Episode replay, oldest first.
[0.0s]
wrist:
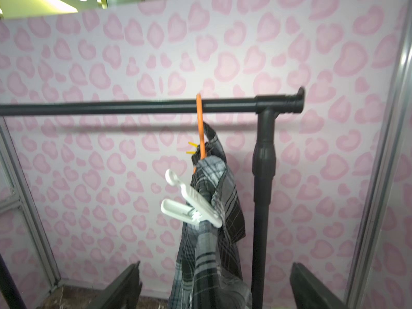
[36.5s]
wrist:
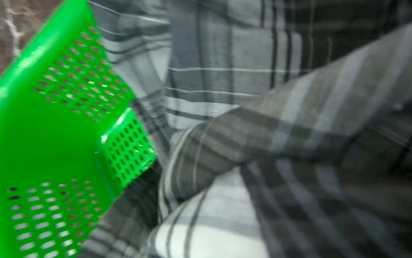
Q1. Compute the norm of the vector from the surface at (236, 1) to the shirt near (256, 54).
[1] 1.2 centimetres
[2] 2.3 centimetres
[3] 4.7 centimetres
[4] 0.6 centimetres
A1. [2]

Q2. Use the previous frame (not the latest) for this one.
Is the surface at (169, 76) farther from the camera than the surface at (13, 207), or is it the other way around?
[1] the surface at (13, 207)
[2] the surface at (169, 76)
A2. [1]

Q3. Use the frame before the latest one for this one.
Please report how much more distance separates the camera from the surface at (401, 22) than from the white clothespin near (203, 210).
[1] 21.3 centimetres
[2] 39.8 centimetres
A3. [1]

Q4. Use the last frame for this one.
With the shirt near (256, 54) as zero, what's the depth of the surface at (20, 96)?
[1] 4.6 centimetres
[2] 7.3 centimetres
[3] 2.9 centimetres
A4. [2]

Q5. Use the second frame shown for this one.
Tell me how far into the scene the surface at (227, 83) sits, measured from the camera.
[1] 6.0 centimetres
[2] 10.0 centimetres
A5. [2]

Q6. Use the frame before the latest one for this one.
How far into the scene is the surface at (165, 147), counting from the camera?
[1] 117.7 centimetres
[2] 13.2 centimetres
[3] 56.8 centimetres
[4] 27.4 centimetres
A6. [3]

